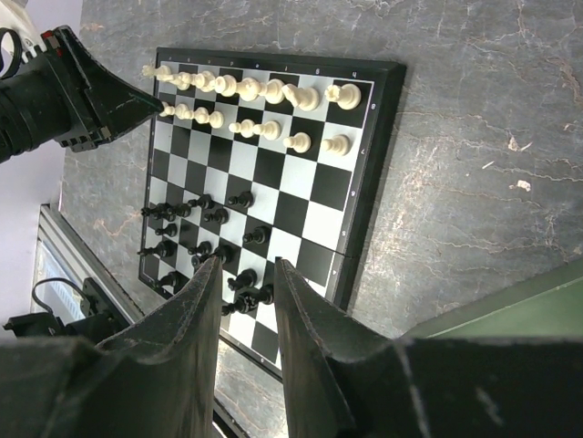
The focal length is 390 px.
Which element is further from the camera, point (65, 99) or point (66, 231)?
point (66, 231)

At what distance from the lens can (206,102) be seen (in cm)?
38.4

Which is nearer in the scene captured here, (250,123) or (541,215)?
(541,215)

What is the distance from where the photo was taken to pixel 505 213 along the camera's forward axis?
259 mm

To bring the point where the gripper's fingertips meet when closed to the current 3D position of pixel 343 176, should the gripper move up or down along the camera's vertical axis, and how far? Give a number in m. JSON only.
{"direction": "up", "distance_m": 0.050}

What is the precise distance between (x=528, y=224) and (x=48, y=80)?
0.359 metres

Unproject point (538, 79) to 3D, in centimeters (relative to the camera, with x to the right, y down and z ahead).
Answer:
(14.2, -8.1, 24.1)

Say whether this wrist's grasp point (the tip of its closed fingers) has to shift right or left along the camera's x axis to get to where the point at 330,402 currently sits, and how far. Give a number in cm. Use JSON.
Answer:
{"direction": "right", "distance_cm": 2.2}

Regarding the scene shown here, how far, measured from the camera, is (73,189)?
0.619m

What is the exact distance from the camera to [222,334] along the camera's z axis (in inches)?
16.05

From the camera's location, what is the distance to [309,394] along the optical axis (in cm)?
6.3

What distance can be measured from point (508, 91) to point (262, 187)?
0.634 ft

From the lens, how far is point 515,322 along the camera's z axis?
26.2cm

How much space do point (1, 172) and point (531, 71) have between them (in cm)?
74.2

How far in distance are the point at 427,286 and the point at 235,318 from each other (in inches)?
7.54

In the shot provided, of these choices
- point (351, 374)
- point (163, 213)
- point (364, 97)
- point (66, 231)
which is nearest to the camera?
point (351, 374)

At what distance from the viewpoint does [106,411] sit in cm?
3.8

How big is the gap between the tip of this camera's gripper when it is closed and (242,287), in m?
0.240

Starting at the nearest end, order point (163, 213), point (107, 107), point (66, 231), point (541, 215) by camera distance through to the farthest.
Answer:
point (541, 215) < point (107, 107) < point (163, 213) < point (66, 231)

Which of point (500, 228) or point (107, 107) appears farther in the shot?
point (107, 107)

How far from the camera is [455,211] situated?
27.6cm

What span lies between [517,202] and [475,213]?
0.024 meters

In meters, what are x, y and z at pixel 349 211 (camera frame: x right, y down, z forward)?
(0.043, -0.006, 0.304)

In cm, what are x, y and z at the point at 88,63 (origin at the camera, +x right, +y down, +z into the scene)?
(-17.3, -13.3, 31.8)

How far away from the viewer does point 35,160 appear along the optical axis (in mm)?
657

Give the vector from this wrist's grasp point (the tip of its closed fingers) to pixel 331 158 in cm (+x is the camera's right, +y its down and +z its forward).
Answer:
(4.7, -6.5, 16.0)

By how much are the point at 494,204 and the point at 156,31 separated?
400 millimetres
